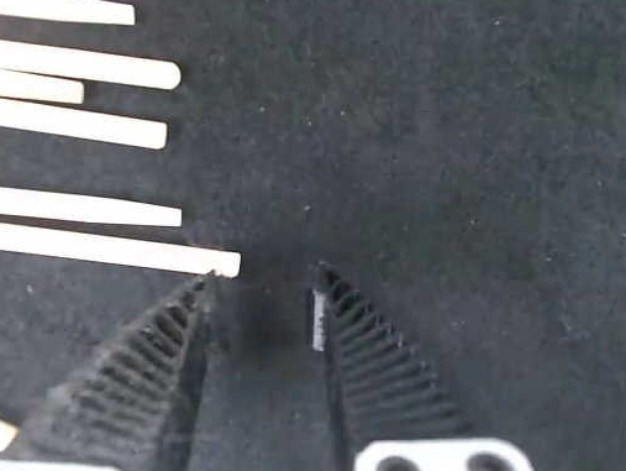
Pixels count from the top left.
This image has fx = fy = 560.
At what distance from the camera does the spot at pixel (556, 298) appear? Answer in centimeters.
It's roughly 14.6 cm from the lens.

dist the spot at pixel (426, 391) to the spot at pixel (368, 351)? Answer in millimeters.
Looks like 13 mm.

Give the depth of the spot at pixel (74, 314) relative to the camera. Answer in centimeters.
The spot at pixel (74, 314) sits about 12.8 cm away.

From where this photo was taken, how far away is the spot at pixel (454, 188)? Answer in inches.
Maybe 5.4 in.

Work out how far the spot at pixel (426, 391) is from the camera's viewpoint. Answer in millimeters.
Looks like 95 mm.

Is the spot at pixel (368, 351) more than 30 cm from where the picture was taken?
no

